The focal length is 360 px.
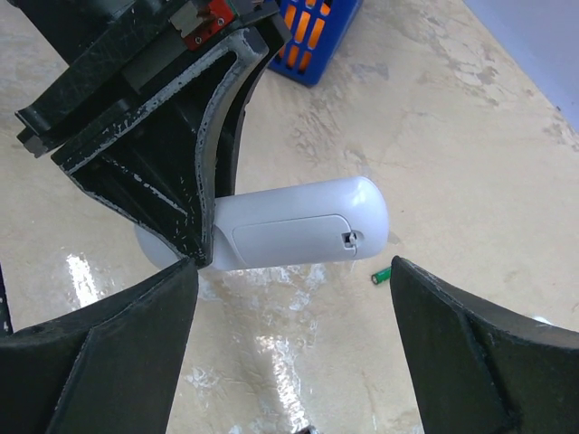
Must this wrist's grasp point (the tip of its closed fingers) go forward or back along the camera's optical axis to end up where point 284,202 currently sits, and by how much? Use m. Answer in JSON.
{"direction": "forward", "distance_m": 0.019}

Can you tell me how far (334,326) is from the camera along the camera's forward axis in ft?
1.031

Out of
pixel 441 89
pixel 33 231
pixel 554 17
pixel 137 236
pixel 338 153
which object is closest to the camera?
pixel 137 236

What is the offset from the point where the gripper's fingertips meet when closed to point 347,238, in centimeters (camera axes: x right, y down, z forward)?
(2.5, -1.1, 1.6)

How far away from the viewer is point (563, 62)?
1.729 feet

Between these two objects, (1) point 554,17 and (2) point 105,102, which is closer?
(2) point 105,102

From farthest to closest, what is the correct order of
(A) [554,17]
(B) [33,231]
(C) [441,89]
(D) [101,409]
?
(A) [554,17], (C) [441,89], (B) [33,231], (D) [101,409]

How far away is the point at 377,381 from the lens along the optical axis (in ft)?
0.991

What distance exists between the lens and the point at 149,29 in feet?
0.356

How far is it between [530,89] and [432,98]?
0.184 metres

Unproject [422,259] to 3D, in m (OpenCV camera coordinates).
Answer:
(0.129, 0.037, 0.363)

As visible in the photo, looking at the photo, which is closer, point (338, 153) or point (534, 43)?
point (338, 153)

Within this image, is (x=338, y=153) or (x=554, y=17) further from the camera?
(x=554, y=17)

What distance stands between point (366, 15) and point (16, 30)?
43.9 cm

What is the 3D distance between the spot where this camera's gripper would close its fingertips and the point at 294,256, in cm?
2.9

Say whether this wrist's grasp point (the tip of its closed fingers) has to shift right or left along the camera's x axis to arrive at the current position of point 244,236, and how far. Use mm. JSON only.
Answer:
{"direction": "left", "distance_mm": 24}

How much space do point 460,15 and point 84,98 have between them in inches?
25.20

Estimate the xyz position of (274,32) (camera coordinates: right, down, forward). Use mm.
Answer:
(-9, -80, 148)

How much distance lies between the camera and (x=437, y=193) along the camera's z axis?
1.326 ft

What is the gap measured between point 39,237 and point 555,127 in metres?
0.641

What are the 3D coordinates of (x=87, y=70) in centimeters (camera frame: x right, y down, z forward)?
(-7.0, -5.1, 11.8)

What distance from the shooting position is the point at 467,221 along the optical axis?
0.396 metres

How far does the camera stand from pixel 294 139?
393 millimetres

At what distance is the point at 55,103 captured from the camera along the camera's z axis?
126 millimetres

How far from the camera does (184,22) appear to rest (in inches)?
4.23

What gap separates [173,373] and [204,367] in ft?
0.568
